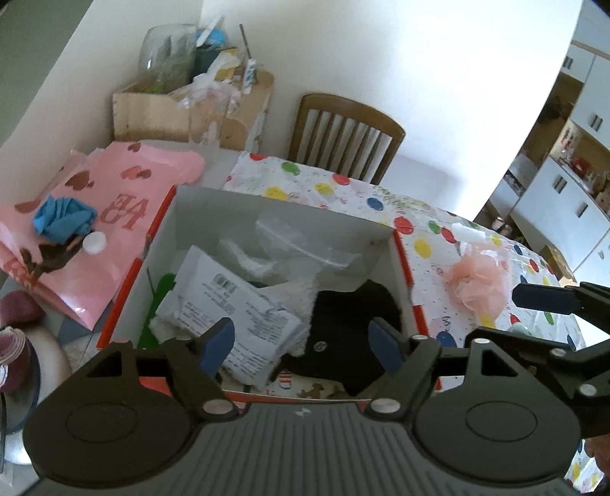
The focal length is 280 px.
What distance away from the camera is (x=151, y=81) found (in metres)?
0.49

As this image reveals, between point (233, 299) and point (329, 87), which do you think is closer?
point (233, 299)

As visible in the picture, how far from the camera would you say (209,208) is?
0.32 m

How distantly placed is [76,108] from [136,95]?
14.3cm

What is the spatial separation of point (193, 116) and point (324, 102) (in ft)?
2.45

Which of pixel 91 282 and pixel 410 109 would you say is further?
pixel 410 109

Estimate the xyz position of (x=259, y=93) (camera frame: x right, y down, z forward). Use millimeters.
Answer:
(-139, -531, 836)

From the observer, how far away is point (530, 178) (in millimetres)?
2169

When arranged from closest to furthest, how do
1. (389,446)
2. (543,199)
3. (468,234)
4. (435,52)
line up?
(389,446) < (468,234) < (435,52) < (543,199)

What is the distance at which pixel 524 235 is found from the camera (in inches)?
83.37

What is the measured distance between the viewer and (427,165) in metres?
1.26

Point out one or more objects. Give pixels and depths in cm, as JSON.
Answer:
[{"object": "red-edged white cardboard box", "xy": [385, 228], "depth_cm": 34.5}, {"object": "white printed plastic mailer", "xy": [232, 305], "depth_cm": 24.8}]

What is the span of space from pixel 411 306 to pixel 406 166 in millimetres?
1178

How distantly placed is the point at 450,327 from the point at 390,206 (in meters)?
0.29

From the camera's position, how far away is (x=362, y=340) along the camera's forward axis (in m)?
0.27

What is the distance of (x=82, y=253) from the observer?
0.985 feet

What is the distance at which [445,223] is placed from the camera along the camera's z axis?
2.009 feet

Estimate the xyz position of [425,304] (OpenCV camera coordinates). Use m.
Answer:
(0.197, 0.080, 0.421)
